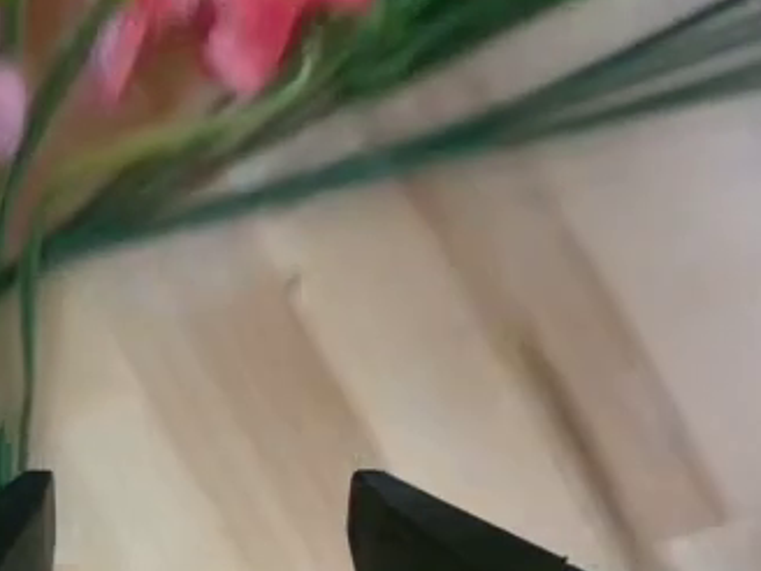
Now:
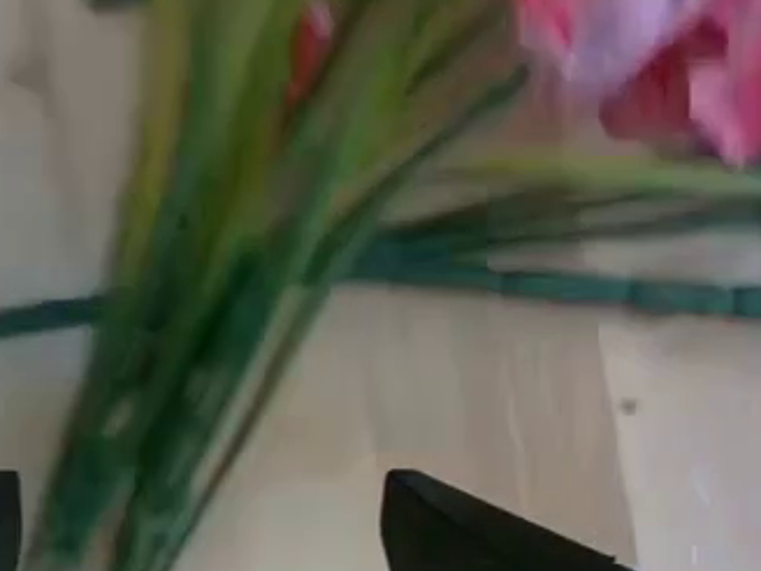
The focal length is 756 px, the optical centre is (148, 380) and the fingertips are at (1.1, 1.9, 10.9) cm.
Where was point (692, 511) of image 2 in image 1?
[374, 341]
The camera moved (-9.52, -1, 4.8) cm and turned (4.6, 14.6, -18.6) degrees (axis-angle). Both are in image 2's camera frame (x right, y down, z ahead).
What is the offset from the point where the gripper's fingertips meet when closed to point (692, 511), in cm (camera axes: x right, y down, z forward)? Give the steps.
Match in image 1: (374, 341)
Lens distortion: small
Corrected for the turn = (374, 341) rotated by (-4.6, -14.6, 18.6) degrees = (169, 442)
Parallax in x = 169 - 692 = -523 px
Pixels from centre = 169 - 148 = 21 px
Depth = (focal length × move right - pixels from centre × move ahead) / parallax = (756 × (-9.52) - 21 × 4.8) / (-523) = (-7197.12 - 100.8) / (-523) = -7297.92 / (-523) = 14.0 cm
Right of the camera = (x - centre x) × depth / focal length = (692 - 148) × 14.0 / 756 = 10.1 cm
Down from the camera = (y - centre y) × depth / focal length = (511 - 380) × 14.0 / 756 = 2.4 cm
Offset = (right, down, depth) - fingertips = (10.1, 2.4, 14.0) - (1.1, 1.9, 10.9) = (9.0, 0.5, 3.1) cm
Between the fingers? no
